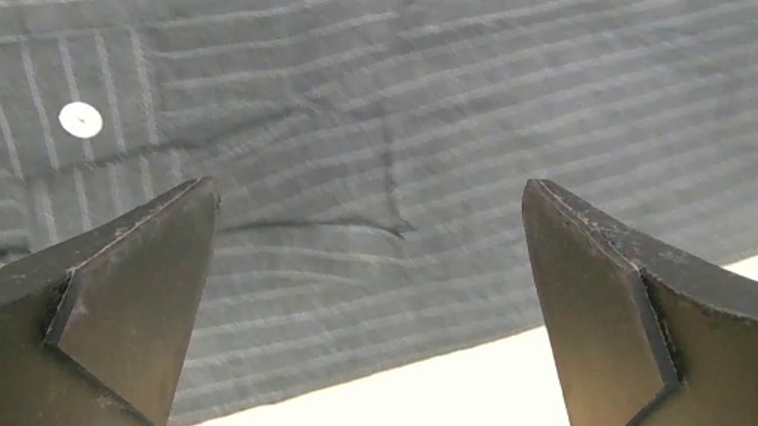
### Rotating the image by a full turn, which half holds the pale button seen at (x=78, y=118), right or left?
left

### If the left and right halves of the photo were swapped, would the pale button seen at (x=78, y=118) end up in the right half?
yes

